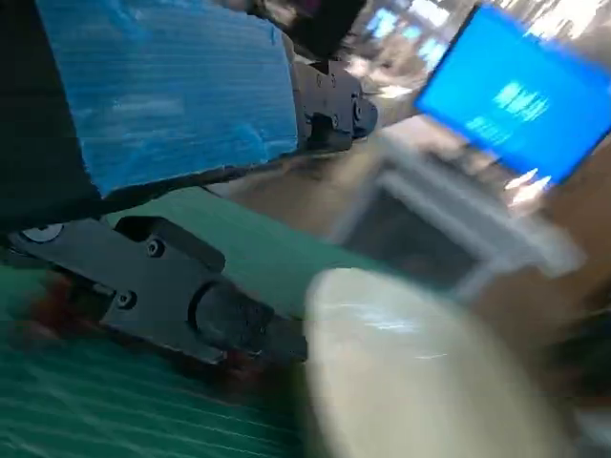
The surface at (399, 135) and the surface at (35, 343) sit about 123.5cm from each other.
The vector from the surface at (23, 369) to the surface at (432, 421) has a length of 32.1cm.
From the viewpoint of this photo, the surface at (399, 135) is 128.4cm away.
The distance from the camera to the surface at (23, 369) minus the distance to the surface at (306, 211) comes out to -193.9cm.
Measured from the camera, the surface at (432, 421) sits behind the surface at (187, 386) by 9.3cm.
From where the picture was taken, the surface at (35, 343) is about 21.8cm away.
